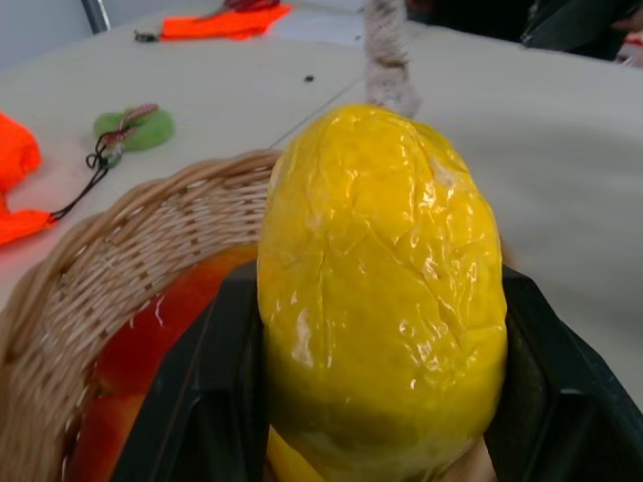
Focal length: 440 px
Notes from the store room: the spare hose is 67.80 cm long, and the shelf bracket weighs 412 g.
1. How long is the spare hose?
67.80 cm
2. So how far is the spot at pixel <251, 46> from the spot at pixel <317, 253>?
0.60 metres
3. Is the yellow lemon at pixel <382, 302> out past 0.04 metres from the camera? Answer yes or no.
Yes
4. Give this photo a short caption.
Gripper holding a shiny yellow object over a basket
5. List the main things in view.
Yellow object, black gripper fingers, wicker basket, red items, orange items, green object, white rope-like thing, pale table
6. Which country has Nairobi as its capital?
Kenya
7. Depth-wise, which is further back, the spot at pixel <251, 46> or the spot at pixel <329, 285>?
The spot at pixel <251, 46>
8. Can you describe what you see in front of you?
A glossy, wrinkled yellow object is held between my dark gripper fingers above a woven basket with shiny red items in it. Behind it is a pale tabletop with bright orange items and a small green object with dark cord by it. A white, rope-like thing stands up behind the yellow object.
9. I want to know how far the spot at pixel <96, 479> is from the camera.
0.15 metres
